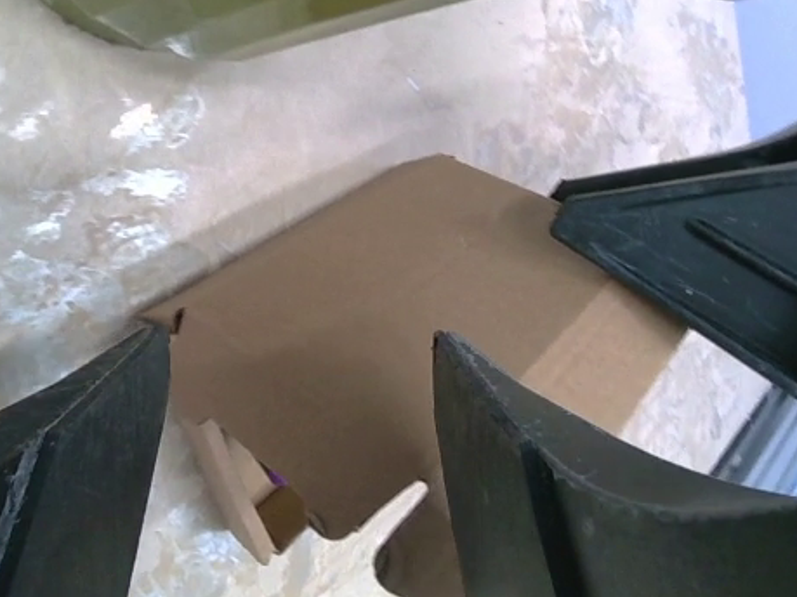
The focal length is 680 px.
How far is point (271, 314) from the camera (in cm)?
19.1
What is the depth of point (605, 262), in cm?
19.2
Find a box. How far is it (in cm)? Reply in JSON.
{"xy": [302, 342], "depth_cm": 18.0}
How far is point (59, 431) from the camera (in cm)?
8.8
